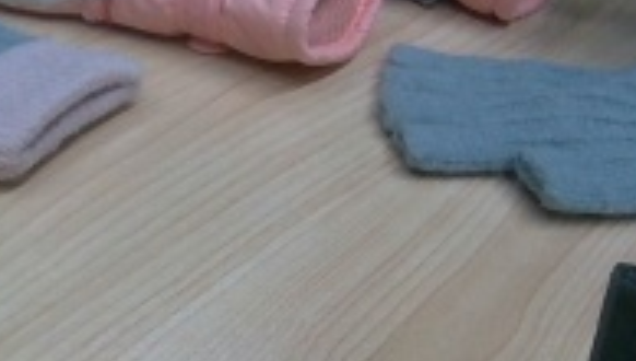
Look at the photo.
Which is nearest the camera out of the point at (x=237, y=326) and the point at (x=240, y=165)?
The point at (x=237, y=326).
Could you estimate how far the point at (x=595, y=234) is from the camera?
0.234 m.
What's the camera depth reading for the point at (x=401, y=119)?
0.264 m.
